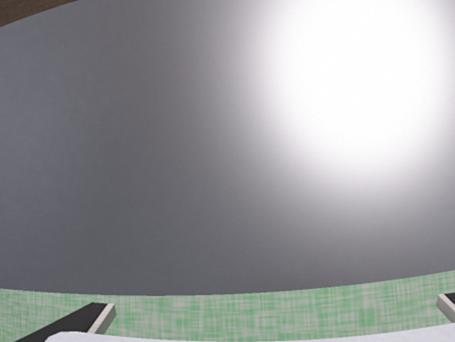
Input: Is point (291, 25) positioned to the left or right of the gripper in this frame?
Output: right
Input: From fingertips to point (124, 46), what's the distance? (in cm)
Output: 23.5 centimeters
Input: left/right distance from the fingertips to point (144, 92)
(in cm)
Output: 8.2 centimeters to the left
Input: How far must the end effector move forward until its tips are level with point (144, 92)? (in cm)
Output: 14.1 centimeters
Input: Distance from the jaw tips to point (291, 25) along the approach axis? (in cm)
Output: 12.6 centimeters
